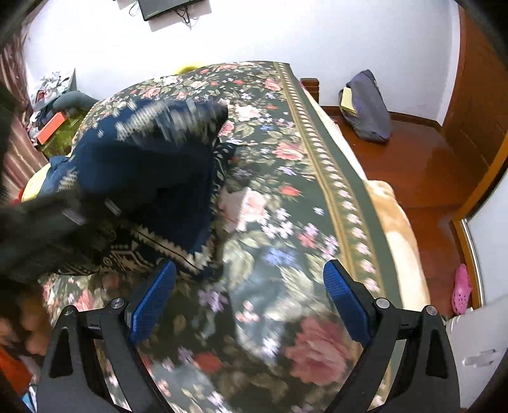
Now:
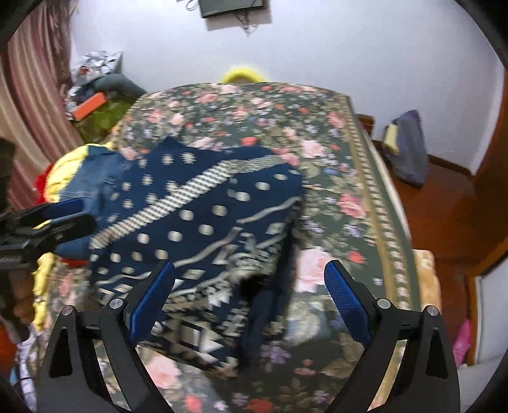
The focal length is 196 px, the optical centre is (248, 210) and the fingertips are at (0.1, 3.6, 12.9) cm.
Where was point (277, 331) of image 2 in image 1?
[210, 270]
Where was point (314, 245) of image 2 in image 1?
[242, 187]
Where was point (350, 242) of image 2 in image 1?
[283, 179]
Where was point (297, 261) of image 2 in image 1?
[226, 204]
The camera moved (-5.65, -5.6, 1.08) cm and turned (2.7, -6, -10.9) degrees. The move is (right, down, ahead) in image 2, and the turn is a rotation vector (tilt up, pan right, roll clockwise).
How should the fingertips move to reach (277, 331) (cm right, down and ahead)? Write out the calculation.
Same point in image 1: (210, 270)
Lens distortion: too large to triangulate
Depth by eye ≈ 16.4 cm
Right of the camera ≈ 2.9 cm
Down from the camera ≈ 11.9 cm
From the fingertips = (right, down, depth) - fingertips = (2.9, 11.9, 16.4) - (0.1, 3.6, 12.9) = (2.8, 8.3, 3.5) cm
Between the fingers? no
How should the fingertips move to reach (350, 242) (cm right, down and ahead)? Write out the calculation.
Same point in image 1: (283, 179)
Lens distortion: too large to triangulate
Depth by eye ≈ 22.1 cm
Right of the camera ≈ 13.0 cm
Down from the camera ≈ 4.1 cm
From the fingertips = (right, down, depth) - fingertips = (13.0, 4.1, 22.1) - (0.1, 3.6, 12.9) = (12.9, 0.5, 9.2) cm
Between the fingers? no
